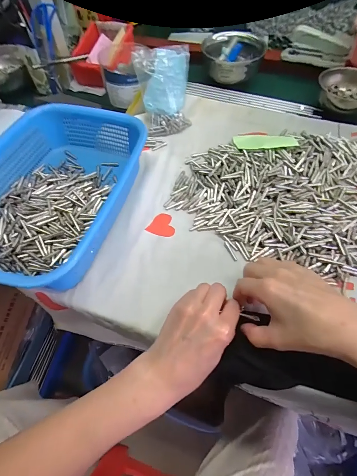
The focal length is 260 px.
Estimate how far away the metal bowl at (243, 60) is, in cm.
55.4
